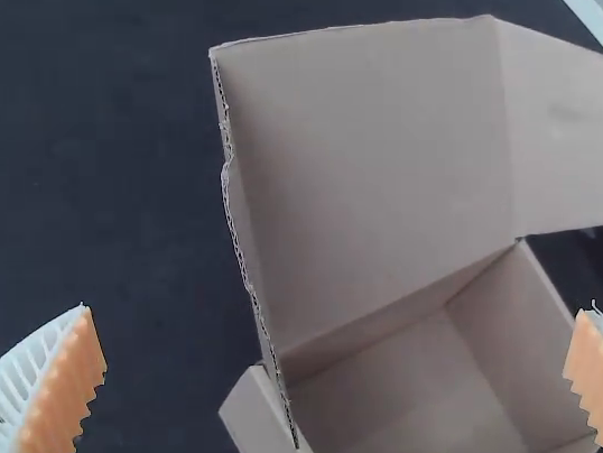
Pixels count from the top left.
the box at pixel (423,393) depth value - 37 cm
est. distance the box at pixel (423,393) to the point at (91,118) - 29 cm
the point at (600,17) depth estimate - 77 cm
relative depth the point at (335,5) wrt the point at (371,276) - 27 cm
